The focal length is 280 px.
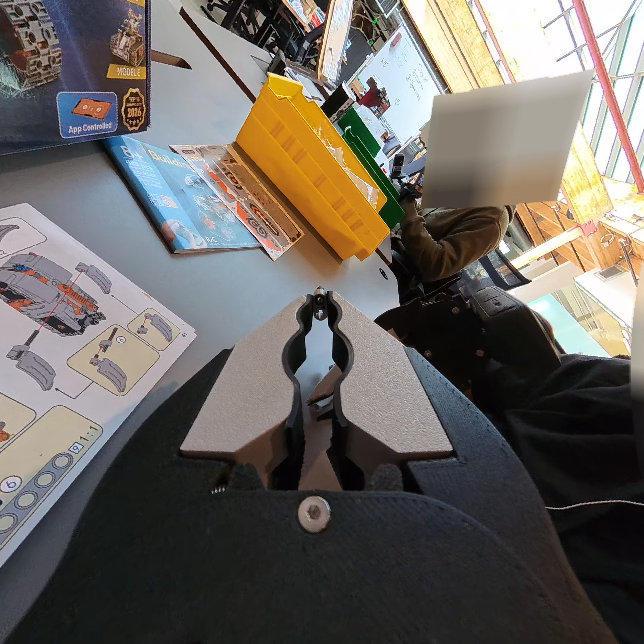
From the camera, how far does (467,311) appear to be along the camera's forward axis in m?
0.228

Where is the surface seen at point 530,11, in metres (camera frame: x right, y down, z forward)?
(3.164, -4.688, 4.169)

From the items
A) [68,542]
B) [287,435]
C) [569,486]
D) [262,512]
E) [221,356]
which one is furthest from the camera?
[569,486]

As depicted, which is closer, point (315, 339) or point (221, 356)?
point (221, 356)

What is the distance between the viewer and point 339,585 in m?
0.042

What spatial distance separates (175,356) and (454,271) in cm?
109.3

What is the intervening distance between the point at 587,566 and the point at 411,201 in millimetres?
953

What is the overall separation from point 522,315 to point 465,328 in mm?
81

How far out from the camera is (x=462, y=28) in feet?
15.381

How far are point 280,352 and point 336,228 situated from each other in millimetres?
430

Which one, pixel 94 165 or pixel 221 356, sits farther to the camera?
pixel 94 165

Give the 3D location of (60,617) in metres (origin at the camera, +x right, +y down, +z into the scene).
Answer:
(-0.039, 0.045, 0.042)

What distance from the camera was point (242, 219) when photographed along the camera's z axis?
1.094 ft

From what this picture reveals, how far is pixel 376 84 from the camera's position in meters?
1.767

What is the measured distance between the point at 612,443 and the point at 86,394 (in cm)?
45.8

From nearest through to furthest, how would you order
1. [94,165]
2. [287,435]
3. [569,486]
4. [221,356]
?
[287,435] < [221,356] < [94,165] < [569,486]

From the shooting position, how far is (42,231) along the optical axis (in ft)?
0.556

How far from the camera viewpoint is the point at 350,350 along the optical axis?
0.094 metres

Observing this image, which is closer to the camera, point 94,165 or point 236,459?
point 236,459

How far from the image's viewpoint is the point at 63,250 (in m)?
0.173

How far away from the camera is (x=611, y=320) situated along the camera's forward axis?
4680mm

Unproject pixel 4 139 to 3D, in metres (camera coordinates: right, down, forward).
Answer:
(-0.172, -0.099, 0.150)

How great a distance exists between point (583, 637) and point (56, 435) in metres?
0.184
